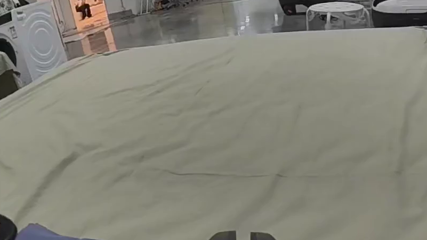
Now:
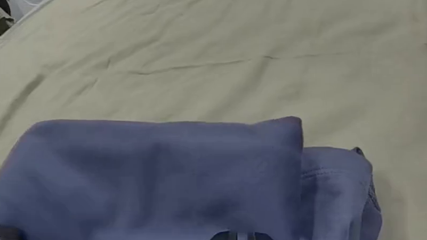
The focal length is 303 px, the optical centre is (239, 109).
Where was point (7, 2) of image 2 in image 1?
[15, 54]
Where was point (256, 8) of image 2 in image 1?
[268, 129]
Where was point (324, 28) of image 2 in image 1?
[321, 153]
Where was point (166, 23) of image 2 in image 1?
[191, 130]
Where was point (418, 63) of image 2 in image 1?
[388, 187]
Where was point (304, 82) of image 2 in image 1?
[305, 198]
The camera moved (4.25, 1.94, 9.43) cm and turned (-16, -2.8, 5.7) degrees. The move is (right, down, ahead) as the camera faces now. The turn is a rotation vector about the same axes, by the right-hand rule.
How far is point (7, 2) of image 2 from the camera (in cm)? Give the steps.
Match in image 1: (15, 54)
Lens distortion: too large to triangulate
Depth ≈ 199.1 cm
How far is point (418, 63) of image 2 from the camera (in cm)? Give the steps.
Match in image 1: (388, 187)
Lens distortion: too large to triangulate
Depth ≈ 21.8 cm
